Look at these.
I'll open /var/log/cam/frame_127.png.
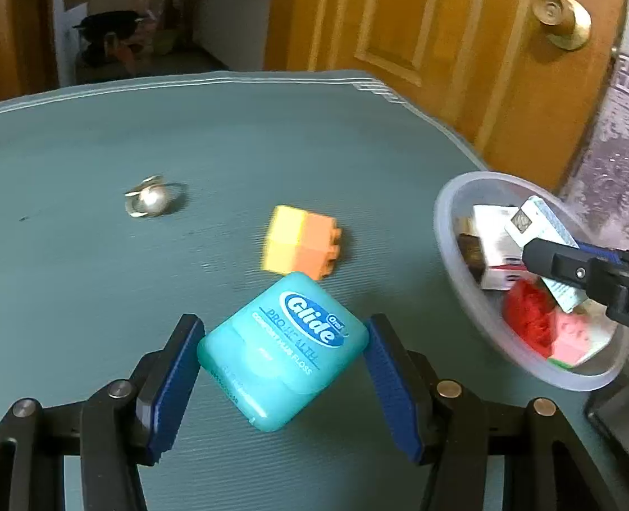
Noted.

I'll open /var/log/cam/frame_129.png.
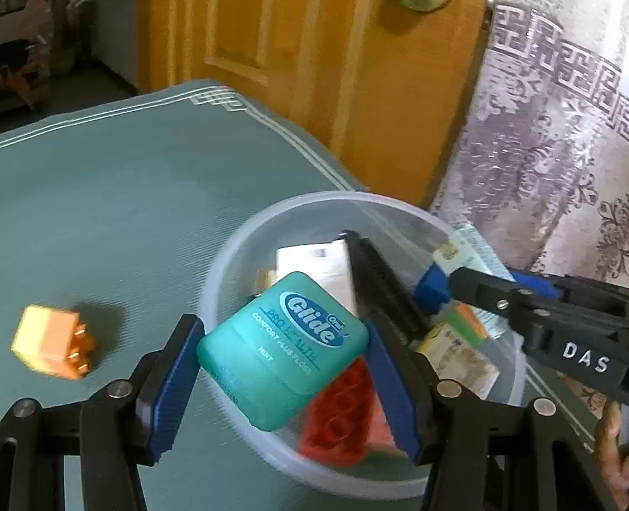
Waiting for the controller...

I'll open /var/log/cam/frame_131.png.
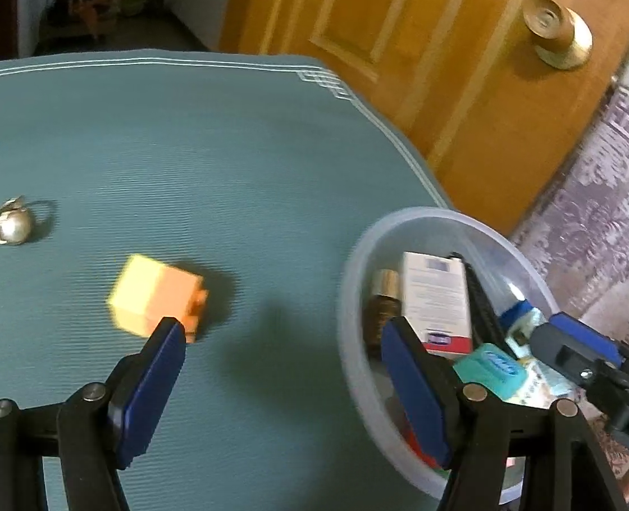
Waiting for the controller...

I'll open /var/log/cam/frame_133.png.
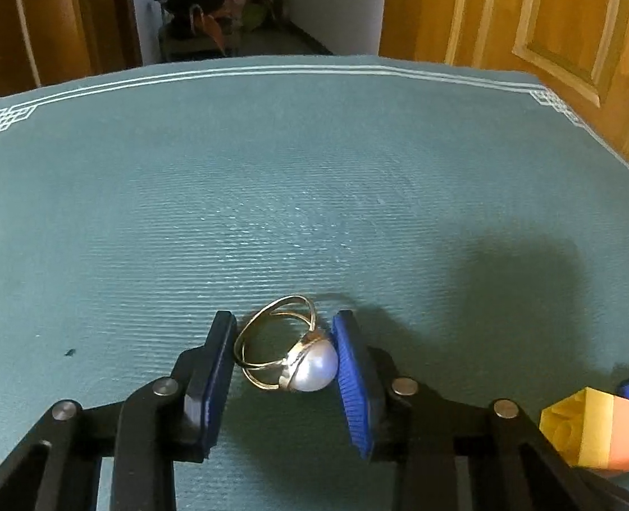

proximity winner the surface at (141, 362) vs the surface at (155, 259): the surface at (141, 362)
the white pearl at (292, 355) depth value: 5 inches
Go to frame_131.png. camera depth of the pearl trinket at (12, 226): 6 inches
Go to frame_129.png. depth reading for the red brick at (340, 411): 7 inches
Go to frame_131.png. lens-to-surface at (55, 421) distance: 2 inches
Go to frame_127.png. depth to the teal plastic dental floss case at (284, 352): 4 inches
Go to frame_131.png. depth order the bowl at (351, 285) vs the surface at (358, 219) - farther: the surface at (358, 219)
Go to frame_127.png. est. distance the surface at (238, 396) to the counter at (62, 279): 6 inches
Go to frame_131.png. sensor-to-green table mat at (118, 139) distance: 10 inches
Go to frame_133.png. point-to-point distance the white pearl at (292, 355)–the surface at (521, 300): 5 inches
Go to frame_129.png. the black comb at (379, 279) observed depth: 9 inches
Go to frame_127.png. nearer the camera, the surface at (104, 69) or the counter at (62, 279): the counter at (62, 279)
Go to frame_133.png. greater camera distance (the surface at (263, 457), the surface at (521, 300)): the surface at (521, 300)
